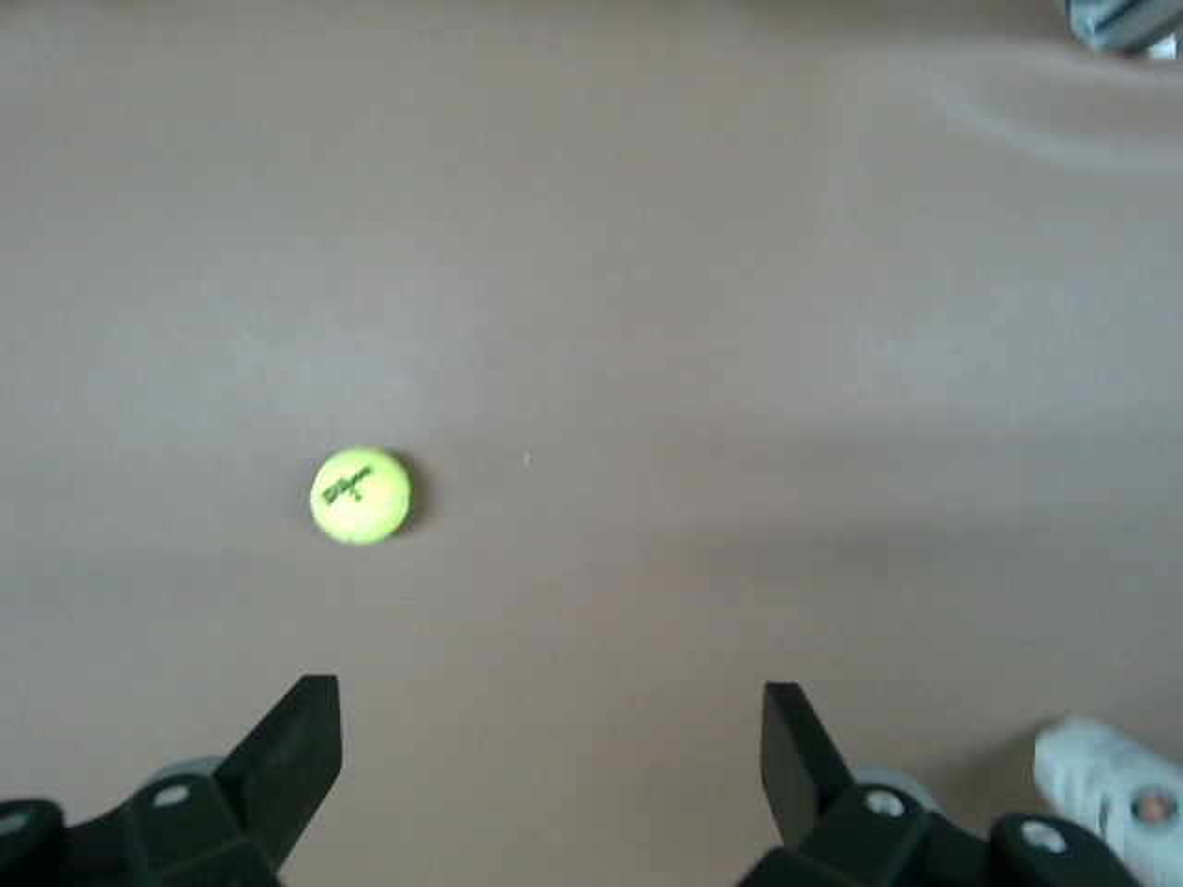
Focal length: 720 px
[INFO] width across the ball (inches): 2.6
